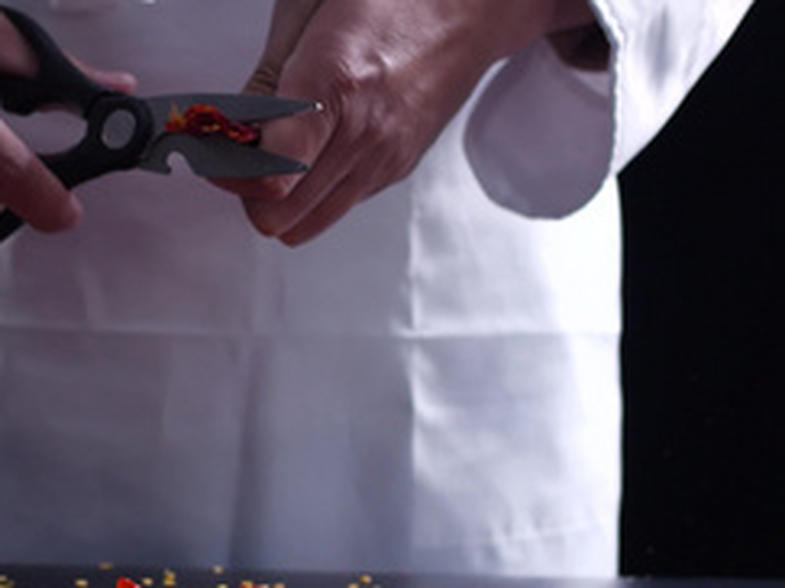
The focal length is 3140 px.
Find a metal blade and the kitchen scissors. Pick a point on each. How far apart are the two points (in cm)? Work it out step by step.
Metal blade: pixel (230, 105), depth ≈ 143.8 cm
Kitchen scissors: pixel (124, 127), depth ≈ 149.8 cm
Difference in the image plane ≈ 5.0 cm
Depth difference = 149.8 − 143.8 = 6.0 cm
Distance = √(difference in the image plane² + depth difference²) = √(5.0² + 6.0²) = 7.8 cm
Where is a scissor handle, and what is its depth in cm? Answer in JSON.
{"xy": [79, 92], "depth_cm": 148.8}
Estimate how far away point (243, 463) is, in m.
1.700
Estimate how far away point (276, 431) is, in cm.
168.8
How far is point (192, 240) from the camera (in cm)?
166.7
